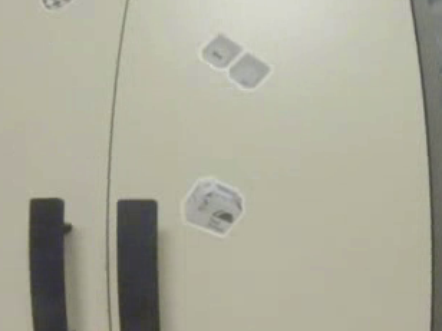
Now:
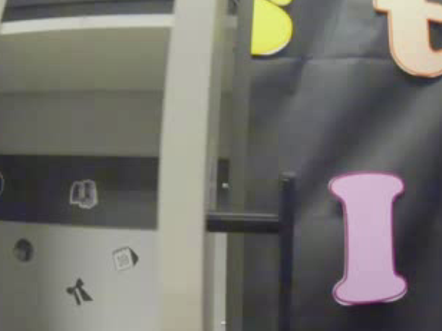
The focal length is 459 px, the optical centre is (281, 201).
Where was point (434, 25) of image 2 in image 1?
out of view
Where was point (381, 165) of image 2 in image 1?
out of view
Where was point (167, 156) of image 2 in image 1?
moved
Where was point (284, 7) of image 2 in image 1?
hidden
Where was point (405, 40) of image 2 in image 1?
out of view
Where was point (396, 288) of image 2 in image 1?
out of view
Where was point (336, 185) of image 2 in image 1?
out of view
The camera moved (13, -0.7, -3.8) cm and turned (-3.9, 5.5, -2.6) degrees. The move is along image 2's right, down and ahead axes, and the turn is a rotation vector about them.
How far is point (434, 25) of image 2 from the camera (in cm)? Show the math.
Match in image 1: out of view, so can't triangulate
Depth: about 95.9 cm
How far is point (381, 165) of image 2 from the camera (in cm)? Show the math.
Match in image 1: out of view, so can't triangulate
Depth: about 94.0 cm
